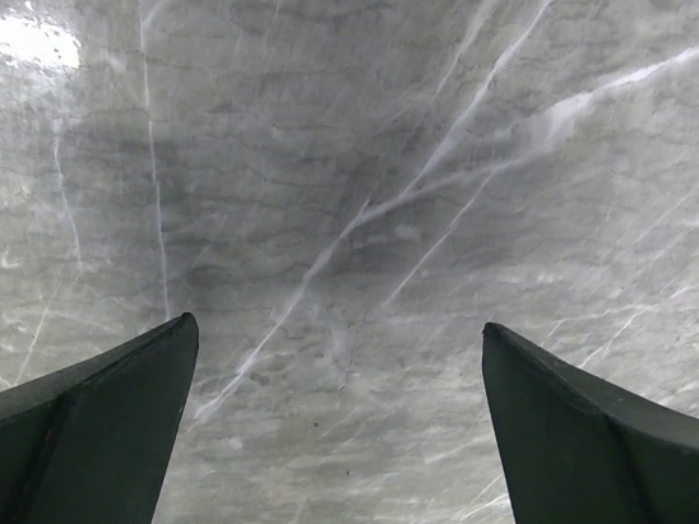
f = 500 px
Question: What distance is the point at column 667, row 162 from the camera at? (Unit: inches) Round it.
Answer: approximately 6 in

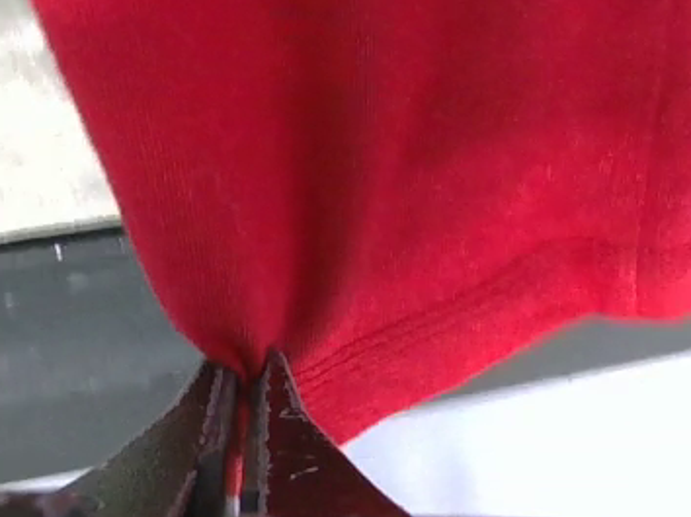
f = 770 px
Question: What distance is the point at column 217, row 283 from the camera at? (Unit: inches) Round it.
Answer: approximately 5 in

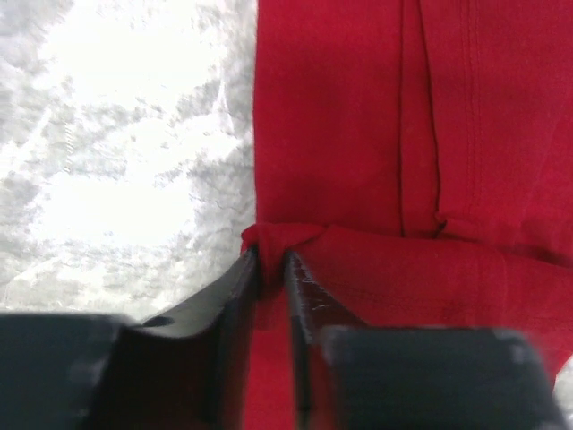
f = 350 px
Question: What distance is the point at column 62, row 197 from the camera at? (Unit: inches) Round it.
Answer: approximately 7 in

